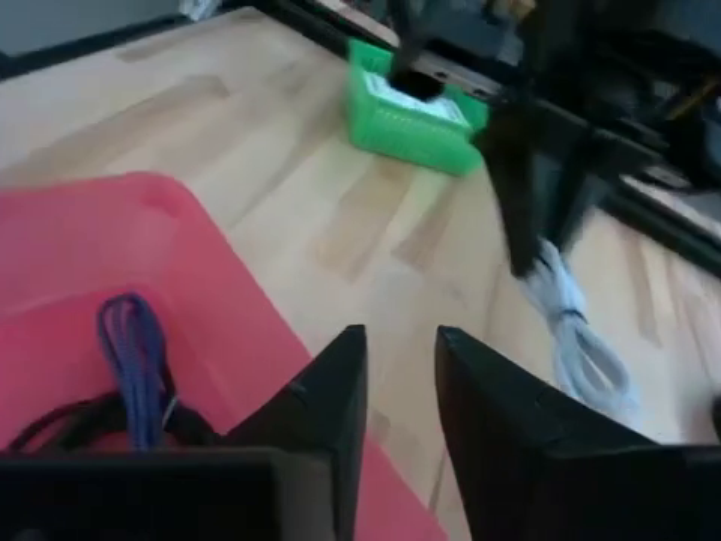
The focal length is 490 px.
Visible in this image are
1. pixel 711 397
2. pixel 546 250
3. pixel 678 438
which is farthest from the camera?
pixel 711 397

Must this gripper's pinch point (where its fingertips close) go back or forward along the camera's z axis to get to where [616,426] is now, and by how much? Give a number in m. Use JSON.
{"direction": "back", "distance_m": 0.048}

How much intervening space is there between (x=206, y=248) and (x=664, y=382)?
37.4 centimetres

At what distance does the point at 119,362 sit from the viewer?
0.200m

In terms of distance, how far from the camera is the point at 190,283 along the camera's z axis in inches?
9.70

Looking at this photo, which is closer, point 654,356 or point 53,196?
point 53,196

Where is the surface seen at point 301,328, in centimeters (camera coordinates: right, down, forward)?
(-3.5, 3.4, 28.8)

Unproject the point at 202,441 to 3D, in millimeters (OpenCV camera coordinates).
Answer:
(-67, 72, 206)

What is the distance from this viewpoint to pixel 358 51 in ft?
1.573

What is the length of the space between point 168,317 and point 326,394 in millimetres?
208

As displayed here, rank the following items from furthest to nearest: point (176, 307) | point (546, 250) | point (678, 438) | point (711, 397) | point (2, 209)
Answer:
point (711, 397), point (678, 438), point (176, 307), point (546, 250), point (2, 209)

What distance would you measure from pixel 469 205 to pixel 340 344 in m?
0.393

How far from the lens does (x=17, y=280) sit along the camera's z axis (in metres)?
0.224

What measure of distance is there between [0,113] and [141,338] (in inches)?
8.21

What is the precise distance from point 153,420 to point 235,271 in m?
0.068

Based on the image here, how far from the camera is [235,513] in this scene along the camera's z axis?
36mm

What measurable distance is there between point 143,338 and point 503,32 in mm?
202

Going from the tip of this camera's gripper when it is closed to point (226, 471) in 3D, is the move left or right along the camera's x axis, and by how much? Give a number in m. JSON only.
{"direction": "left", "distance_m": 0.021}

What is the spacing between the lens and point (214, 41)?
485mm

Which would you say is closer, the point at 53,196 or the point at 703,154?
the point at 53,196

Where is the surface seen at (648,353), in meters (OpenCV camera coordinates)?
(0.245, 0.071, 0.413)

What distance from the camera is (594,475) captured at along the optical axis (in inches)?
1.78

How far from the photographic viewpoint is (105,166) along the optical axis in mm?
314

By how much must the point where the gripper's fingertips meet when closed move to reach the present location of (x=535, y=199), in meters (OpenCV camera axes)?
(0.071, -0.051, 0.118)

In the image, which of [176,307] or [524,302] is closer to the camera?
[176,307]

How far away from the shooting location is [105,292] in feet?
0.829

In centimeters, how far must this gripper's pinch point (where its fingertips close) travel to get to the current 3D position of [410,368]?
19.7
